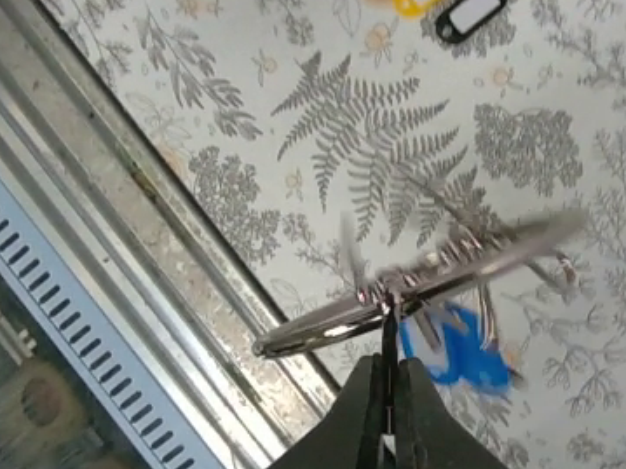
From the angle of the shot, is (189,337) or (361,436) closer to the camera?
(361,436)

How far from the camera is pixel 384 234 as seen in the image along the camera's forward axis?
16.86 inches

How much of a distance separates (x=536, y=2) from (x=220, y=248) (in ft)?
0.815

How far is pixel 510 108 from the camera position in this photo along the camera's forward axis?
41.2 centimetres

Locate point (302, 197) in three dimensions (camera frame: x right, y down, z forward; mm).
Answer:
(-6, -23, 438)

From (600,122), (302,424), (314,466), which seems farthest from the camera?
(302,424)

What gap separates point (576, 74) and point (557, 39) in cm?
2.4

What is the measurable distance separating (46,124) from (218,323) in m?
0.172

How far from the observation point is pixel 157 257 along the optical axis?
45.7 centimetres

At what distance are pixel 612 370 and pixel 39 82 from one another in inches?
16.16

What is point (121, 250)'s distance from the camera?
46.1 cm

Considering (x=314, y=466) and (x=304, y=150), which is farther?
(x=304, y=150)

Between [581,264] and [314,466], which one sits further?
[581,264]

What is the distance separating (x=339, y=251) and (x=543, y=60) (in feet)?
0.564

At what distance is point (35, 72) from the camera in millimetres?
470

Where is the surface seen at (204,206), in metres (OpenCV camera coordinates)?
(-0.068, -0.017, 0.450)

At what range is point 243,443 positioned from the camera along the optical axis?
44.7cm

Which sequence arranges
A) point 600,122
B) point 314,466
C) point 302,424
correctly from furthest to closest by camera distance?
point 302,424
point 600,122
point 314,466

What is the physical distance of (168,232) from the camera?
455 millimetres

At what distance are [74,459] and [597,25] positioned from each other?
0.437m

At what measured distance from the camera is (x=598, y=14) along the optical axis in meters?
0.401

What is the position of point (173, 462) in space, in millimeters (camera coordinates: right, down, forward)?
(-92, 151, 456)

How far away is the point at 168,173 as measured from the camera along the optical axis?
0.455 meters
